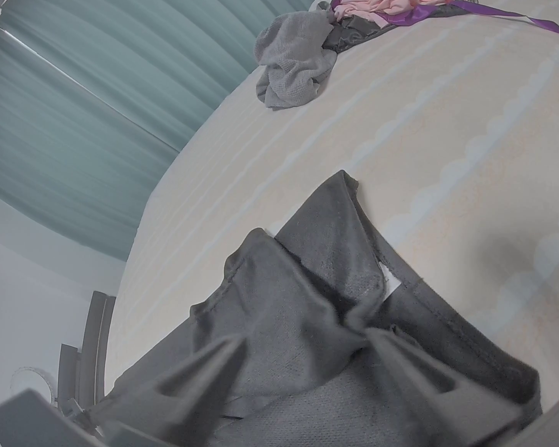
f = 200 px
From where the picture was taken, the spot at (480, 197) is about 84 millimetres away.
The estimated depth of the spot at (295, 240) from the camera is 156 millimetres.
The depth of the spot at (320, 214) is 145 millimetres.
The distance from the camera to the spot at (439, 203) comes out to 103 millimetres.
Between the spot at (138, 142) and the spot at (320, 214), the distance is 1802 millimetres.
